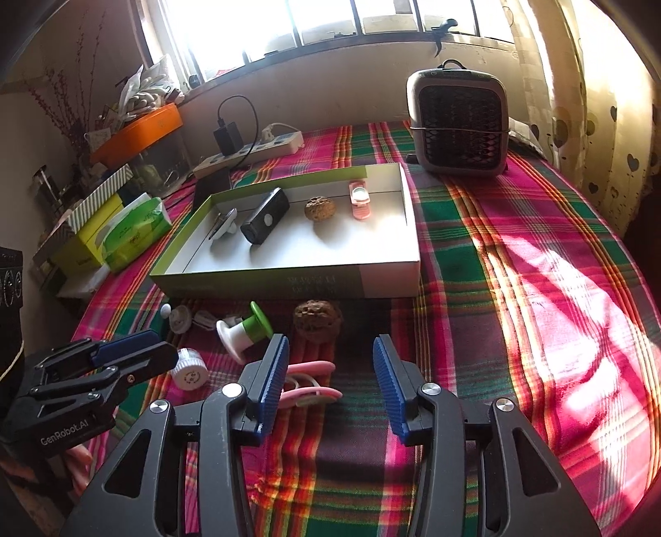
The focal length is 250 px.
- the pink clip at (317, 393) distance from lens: 5.0 inches
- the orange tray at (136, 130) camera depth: 14.8 inches
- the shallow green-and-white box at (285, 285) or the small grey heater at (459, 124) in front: the shallow green-and-white box
